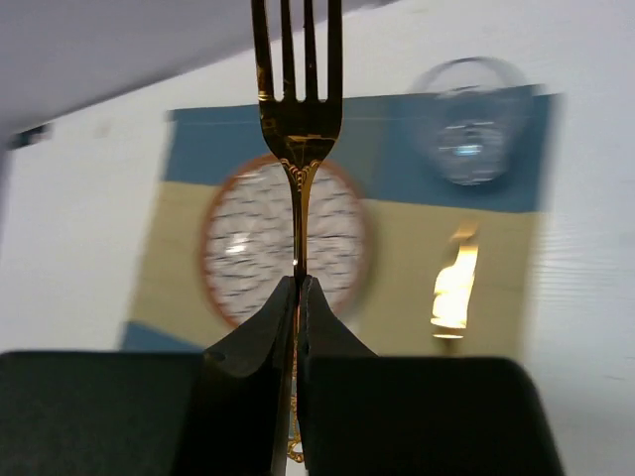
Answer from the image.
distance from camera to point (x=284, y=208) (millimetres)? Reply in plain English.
Depth: 437mm.
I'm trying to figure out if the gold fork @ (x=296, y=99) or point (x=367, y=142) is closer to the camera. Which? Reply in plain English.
The gold fork @ (x=296, y=99) is the nearer one.
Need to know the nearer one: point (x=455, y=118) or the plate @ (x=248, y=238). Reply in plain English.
Point (x=455, y=118), I think.
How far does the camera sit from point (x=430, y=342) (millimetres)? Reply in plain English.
That's 353mm.
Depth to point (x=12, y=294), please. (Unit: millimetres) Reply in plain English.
Point (x=12, y=294) sits about 656mm away.
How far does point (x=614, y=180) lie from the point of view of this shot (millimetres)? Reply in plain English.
Around 314mm.
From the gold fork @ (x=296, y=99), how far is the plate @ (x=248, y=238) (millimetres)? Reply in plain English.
338mm
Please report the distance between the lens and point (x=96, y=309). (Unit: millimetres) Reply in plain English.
556mm, roughly.
